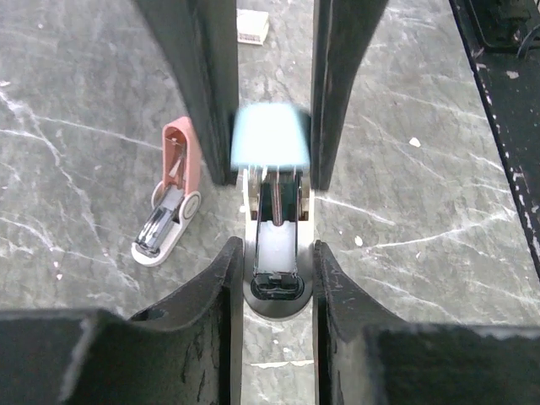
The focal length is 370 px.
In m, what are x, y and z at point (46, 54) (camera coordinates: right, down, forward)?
(-0.221, -0.147, 0.378)

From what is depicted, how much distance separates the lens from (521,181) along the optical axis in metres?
0.290

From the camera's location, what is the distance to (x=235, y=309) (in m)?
0.099

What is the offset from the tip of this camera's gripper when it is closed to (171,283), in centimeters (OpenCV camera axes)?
(-7.8, 4.2, 12.7)

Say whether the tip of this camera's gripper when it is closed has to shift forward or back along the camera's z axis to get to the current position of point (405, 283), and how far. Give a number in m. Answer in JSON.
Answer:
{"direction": "forward", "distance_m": 0.115}

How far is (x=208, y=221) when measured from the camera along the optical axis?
295mm

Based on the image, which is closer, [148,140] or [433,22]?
[148,140]

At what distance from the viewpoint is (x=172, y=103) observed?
0.344 metres

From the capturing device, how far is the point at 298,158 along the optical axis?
93mm

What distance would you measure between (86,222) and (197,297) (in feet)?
0.812

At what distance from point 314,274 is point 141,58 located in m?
0.337

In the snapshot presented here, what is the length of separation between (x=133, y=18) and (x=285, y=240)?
0.360 m

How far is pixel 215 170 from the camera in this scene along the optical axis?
101mm

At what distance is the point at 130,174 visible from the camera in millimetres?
316

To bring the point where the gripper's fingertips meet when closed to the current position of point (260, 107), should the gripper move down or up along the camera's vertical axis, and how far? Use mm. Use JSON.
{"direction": "up", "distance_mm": 43}

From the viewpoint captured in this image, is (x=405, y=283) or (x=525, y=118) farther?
(x=525, y=118)

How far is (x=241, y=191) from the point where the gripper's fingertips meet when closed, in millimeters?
158

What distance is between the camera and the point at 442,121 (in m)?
0.320

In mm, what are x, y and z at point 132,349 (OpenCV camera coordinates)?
(-16, 18, 45)

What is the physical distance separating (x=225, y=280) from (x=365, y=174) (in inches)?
8.98

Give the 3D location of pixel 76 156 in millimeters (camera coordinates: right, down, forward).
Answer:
(-166, -40, 326)

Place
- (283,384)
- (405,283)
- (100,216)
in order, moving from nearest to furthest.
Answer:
(283,384)
(405,283)
(100,216)

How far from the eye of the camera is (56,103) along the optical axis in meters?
0.352

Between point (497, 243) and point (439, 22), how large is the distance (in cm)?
24.4

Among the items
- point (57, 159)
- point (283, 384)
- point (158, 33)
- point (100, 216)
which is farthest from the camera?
point (57, 159)

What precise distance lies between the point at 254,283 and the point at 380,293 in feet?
0.531

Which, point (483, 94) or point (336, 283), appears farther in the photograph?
point (483, 94)
